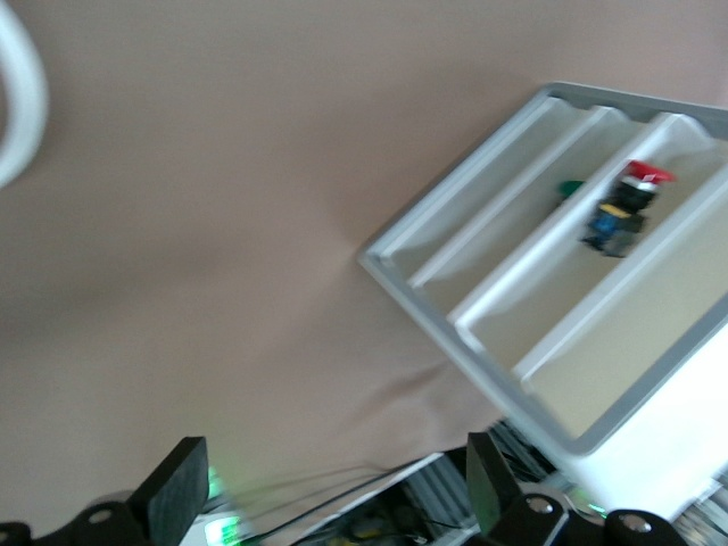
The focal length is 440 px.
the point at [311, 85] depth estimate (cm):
36.6
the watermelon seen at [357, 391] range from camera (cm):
watermelon not visible
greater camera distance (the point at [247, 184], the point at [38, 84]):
point at [247, 184]
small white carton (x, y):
small white carton not visible
